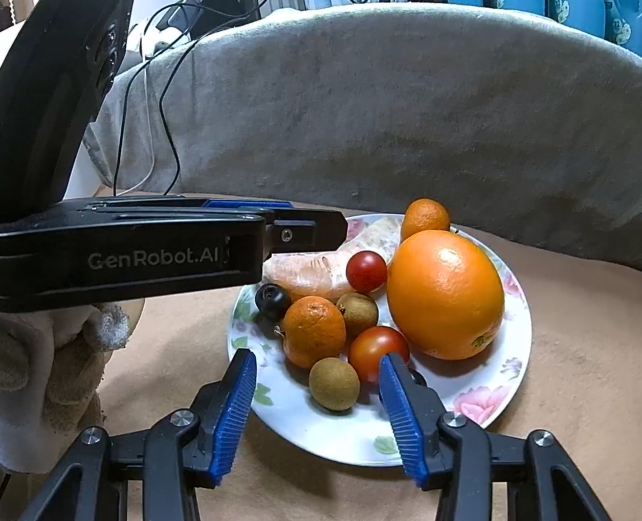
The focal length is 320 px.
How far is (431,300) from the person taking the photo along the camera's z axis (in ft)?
0.464

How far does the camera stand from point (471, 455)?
5.9 cm

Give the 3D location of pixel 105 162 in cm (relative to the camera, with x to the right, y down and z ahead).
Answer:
(-35.6, -16.9, 41.8)

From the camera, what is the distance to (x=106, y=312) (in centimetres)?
9.7

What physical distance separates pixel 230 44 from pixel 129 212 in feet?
0.774

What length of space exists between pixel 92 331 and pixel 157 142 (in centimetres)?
34.0

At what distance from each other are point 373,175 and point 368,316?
142mm

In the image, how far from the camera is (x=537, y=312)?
0.589ft

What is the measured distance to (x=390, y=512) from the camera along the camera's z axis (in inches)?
4.36

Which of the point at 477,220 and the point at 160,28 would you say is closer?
the point at 477,220

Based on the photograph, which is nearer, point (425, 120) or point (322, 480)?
point (322, 480)

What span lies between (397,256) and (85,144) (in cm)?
53.2

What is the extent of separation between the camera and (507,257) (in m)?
0.227

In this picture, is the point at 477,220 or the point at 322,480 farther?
the point at 477,220

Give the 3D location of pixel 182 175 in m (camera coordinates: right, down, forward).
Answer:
(-0.177, -0.112, 0.370)

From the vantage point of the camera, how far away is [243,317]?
0.185 metres

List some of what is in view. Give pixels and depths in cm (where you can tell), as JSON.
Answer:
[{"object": "tan table", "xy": [594, 440]}, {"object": "cherry tomato", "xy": [365, 271], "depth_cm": 18.0}, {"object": "dark grape", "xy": [272, 300], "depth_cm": 17.8}, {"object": "brown longan", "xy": [333, 382], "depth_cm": 14.3}, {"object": "flowered plate", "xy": [343, 440], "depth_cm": 12.4}]

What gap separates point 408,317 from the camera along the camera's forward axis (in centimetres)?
15.4
